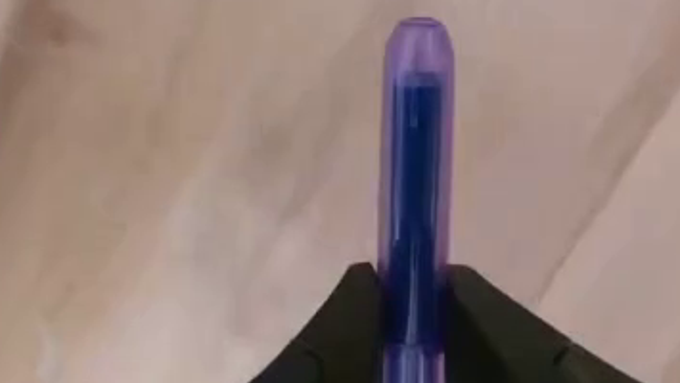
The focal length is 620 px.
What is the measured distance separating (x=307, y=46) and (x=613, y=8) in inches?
2.86

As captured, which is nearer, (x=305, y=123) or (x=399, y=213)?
(x=399, y=213)

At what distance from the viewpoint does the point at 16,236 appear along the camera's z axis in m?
0.144

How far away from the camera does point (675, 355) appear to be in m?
0.172

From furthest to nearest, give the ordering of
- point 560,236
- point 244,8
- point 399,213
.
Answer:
point 560,236, point 244,8, point 399,213

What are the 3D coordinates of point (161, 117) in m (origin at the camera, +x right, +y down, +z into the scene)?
(-0.040, -0.017, 0.140)

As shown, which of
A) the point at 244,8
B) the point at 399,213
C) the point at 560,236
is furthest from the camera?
the point at 560,236

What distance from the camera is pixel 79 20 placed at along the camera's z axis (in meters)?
0.133

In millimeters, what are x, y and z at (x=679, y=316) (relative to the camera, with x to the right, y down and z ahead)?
(94, 35, 169)

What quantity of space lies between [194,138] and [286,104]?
2.2cm

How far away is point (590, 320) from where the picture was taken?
0.546 ft

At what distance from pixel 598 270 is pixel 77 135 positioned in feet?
0.438

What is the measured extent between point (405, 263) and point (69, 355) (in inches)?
3.94

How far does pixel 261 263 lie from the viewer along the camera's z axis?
152 mm

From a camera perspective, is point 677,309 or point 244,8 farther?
point 677,309

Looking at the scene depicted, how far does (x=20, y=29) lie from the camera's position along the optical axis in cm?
13.2

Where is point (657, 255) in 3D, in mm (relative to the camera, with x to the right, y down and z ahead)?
(85, 17, 163)

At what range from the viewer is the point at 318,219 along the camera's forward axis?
15.0 cm

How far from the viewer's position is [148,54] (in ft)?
0.446

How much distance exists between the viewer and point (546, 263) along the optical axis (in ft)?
0.525

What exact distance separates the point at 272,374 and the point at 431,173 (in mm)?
39

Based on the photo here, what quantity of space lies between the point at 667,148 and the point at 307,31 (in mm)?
95
